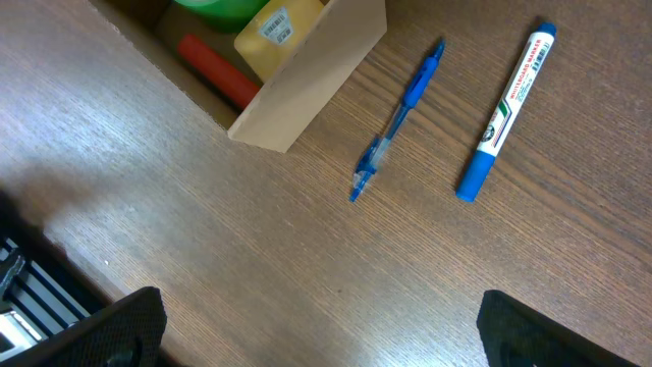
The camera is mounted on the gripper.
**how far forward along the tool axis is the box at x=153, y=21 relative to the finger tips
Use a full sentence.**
The along-axis distance from the fingertips to the box at x=153, y=21 works out to 11.1 inches.

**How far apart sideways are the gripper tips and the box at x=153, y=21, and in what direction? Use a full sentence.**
The side-to-side move that centers the gripper on the box at x=153, y=21 is 6.6 inches left.

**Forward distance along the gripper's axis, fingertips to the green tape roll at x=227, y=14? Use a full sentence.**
The green tape roll at x=227, y=14 lies ahead of the gripper tips, along the gripper axis, by 9.1 inches.

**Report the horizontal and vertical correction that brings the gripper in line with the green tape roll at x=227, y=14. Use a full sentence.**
The horizontal and vertical correction to target the green tape roll at x=227, y=14 is 3.2 inches left and 3.3 inches up.

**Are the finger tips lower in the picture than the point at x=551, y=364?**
No.

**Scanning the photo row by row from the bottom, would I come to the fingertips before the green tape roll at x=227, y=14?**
Yes.

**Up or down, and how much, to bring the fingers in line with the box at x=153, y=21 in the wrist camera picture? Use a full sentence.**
Viewed through the wrist-mounted camera, the box at x=153, y=21 is displaced vertically from the gripper's boresight by 3.2 inches up.

